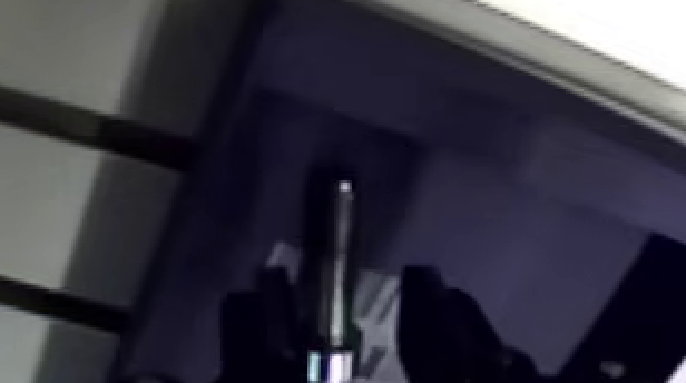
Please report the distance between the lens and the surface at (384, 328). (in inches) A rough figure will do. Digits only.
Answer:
8
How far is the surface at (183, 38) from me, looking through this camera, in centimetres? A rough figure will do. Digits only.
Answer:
17
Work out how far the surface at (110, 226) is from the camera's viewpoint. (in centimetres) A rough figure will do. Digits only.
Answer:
19
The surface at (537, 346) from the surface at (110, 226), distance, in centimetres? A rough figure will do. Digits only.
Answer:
11
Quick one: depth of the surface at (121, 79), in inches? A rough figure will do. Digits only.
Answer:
7
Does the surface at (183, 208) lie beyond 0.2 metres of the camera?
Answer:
No.
